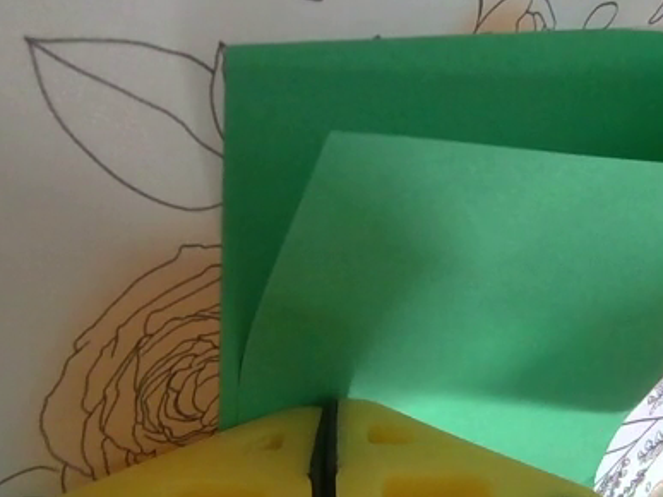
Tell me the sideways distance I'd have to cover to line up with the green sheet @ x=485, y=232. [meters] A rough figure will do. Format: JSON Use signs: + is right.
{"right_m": 0.02}
